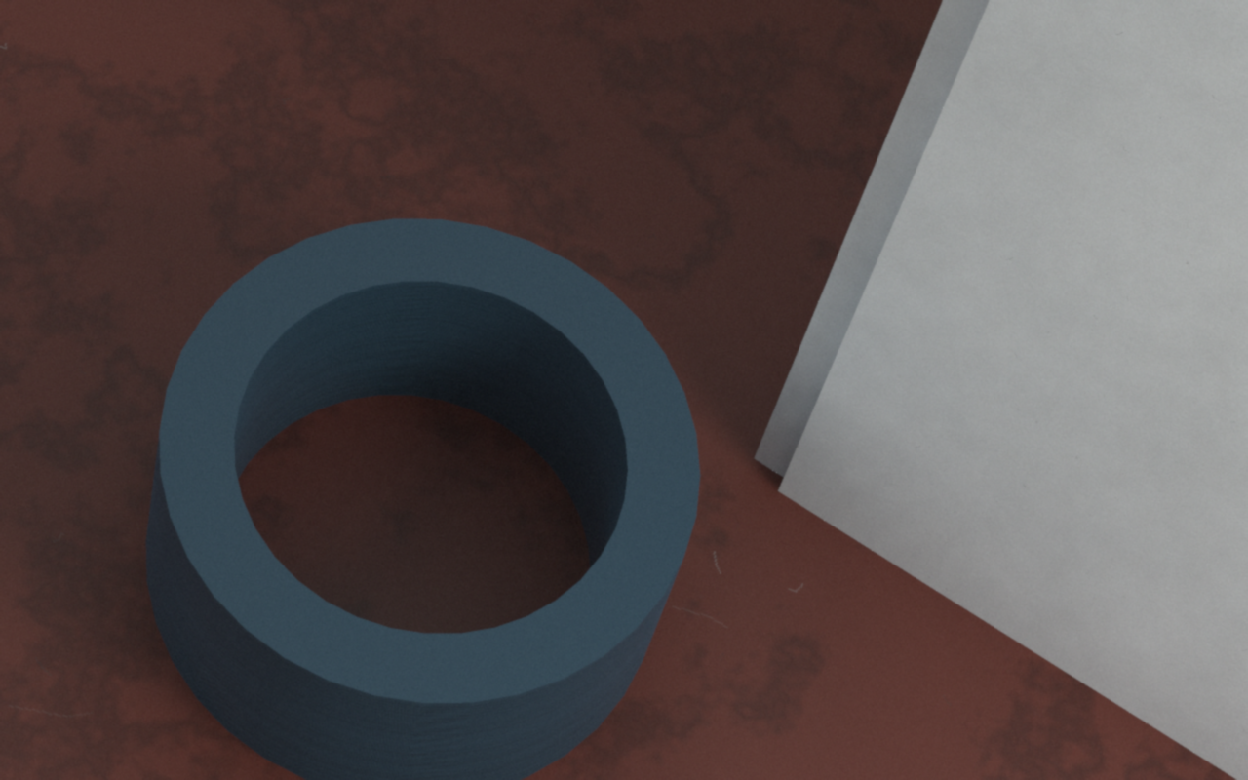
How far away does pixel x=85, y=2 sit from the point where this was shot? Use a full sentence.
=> Measured from the camera, pixel x=85, y=2 is 85.8cm away.
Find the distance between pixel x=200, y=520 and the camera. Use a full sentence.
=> Seen from the camera, pixel x=200, y=520 lies at a depth of 75.1cm.
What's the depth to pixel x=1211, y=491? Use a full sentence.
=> The distance from the camera to pixel x=1211, y=491 is 74.1cm.
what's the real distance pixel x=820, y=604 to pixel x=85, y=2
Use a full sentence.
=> The distance of pixel x=820, y=604 from pixel x=85, y=2 is about 20.5cm.
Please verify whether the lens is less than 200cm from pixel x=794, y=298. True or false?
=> True.
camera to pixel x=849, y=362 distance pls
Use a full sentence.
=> Pixel x=849, y=362 sits 77.6cm from the camera.
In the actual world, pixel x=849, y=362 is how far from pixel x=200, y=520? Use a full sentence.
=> Measured in 3D, the distance from pixel x=849, y=362 to pixel x=200, y=520 is 13.0cm.
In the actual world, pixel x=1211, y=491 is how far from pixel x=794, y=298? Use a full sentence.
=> From pixel x=1211, y=491 to pixel x=794, y=298 it is 13.7cm.
